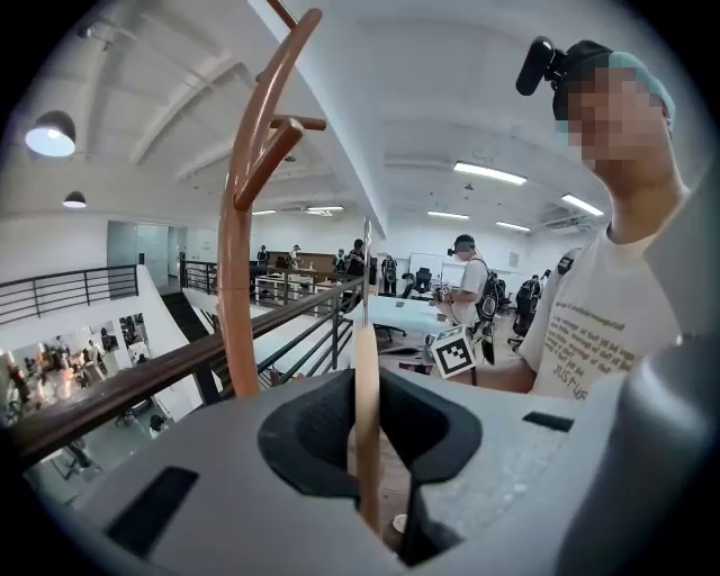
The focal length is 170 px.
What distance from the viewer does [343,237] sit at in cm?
582.8

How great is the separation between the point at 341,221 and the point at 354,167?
4460 mm

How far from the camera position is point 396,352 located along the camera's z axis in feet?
1.16

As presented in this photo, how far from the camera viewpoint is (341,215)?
5762 millimetres

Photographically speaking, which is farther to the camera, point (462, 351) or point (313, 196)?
point (313, 196)

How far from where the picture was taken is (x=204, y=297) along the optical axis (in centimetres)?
372.8

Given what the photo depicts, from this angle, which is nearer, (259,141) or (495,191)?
(259,141)

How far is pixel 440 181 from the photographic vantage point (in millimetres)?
3636

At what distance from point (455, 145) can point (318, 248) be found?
495.5cm

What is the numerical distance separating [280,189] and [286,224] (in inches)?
59.15

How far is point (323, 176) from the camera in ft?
12.82

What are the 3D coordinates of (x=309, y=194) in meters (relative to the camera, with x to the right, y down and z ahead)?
(-1.644, -2.981, 4.947)

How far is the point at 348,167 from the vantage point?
1487 mm

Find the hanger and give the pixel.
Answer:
(368, 428)

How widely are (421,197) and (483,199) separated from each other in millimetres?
1851

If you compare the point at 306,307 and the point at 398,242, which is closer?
the point at 306,307

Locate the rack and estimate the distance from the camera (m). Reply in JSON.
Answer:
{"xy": [236, 260], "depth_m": 0.138}

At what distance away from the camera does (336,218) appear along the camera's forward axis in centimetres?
578.5

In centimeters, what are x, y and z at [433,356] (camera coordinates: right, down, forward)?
(12.8, 12.4, 27.4)
